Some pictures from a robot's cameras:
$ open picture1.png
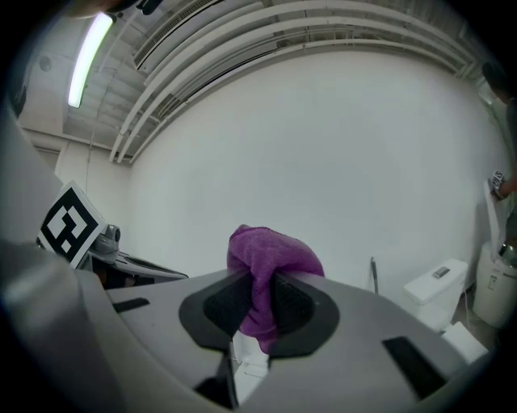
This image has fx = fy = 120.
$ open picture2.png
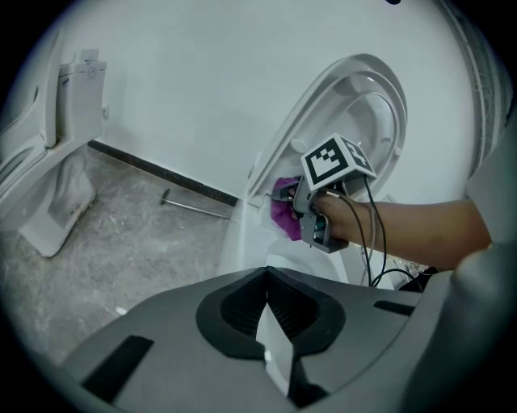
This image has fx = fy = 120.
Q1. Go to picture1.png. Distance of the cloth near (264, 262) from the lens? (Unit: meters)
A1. 0.091 meters.

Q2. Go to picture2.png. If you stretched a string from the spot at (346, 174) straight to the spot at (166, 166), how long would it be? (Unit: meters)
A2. 0.988 meters.

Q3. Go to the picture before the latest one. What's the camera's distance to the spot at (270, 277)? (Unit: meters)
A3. 0.089 meters.

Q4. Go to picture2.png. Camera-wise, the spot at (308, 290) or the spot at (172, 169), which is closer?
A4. The spot at (308, 290).

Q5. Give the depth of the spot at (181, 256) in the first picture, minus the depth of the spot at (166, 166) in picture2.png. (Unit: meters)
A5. 0.302 meters.

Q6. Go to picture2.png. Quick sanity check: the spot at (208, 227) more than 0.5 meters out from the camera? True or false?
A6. True.

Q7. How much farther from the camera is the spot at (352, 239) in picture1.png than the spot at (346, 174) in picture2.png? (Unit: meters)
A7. 0.425 meters.

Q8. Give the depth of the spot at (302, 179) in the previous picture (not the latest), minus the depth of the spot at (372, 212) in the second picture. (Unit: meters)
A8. 0.530 meters.

